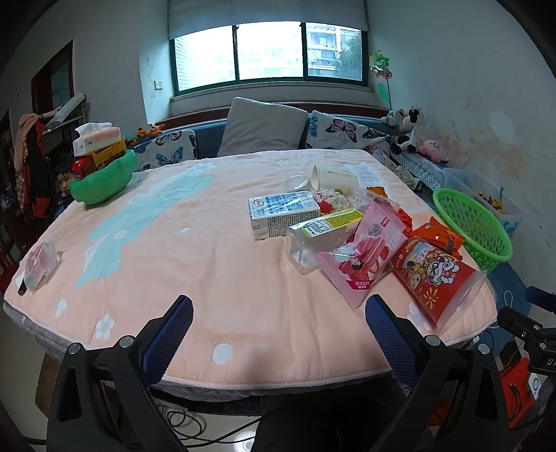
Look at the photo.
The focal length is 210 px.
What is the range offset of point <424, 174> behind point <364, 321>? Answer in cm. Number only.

81

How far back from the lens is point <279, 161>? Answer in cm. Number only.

63

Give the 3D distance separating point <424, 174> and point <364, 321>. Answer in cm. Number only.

122

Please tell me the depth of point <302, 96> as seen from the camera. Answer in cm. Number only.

173

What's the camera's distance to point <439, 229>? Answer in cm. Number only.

29

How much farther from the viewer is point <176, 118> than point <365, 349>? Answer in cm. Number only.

126

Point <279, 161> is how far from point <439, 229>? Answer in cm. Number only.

49

